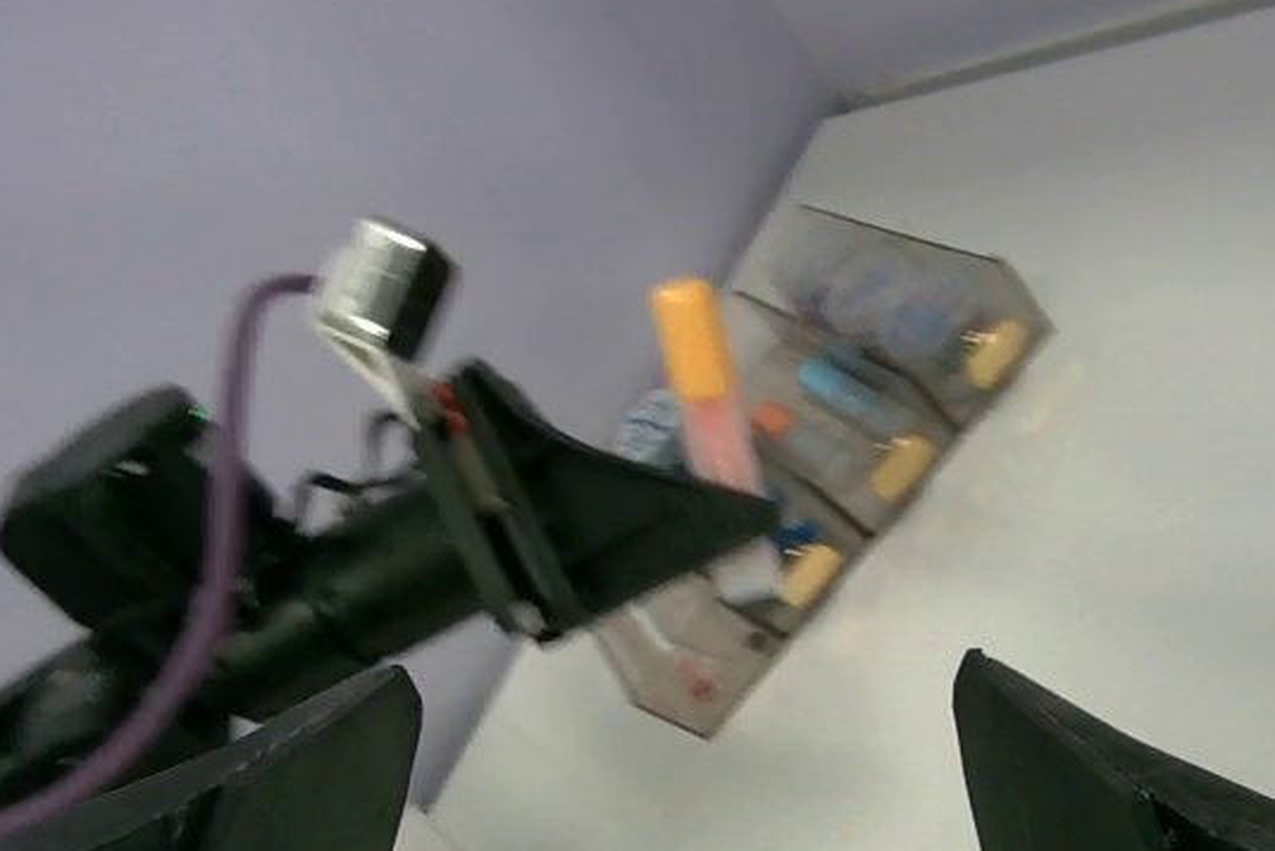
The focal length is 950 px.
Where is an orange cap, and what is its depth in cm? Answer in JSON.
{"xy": [689, 318], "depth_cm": 33.4}
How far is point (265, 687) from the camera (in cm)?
32.6
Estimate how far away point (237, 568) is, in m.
0.305
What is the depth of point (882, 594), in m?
0.530
